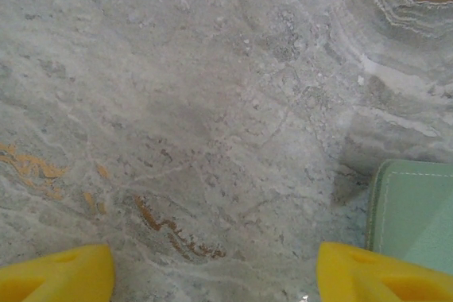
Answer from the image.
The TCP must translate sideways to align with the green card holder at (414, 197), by 6.5 centimetres to the right.
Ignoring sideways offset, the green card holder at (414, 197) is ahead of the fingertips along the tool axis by 1.4 centimetres.
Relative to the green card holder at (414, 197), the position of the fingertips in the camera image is lower.
